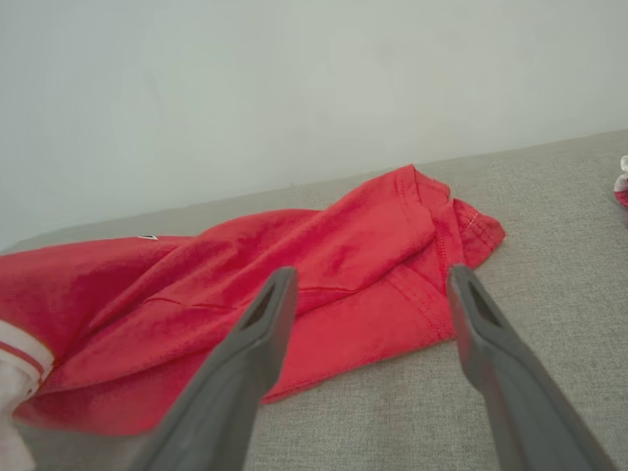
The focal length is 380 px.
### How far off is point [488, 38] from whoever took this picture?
The z-distance from the camera to point [488, 38] is 45.7 centimeters.

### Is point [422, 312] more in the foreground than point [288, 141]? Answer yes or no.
Yes

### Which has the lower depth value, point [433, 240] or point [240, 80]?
When point [433, 240] and point [240, 80] are compared by distance to the camera, the closer is point [433, 240].

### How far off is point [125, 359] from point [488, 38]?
The straight-line distance between point [488, 38] and point [125, 359] is 51.4 centimeters.

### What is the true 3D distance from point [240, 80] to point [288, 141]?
The distance from point [240, 80] to point [288, 141] is 10.4 centimeters.

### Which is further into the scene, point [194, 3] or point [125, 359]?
Given point [194, 3] and point [125, 359], the farther one from the lens is point [194, 3].

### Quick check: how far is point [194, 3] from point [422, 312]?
Between point [194, 3] and point [422, 312], the distance is 51.5 centimeters.

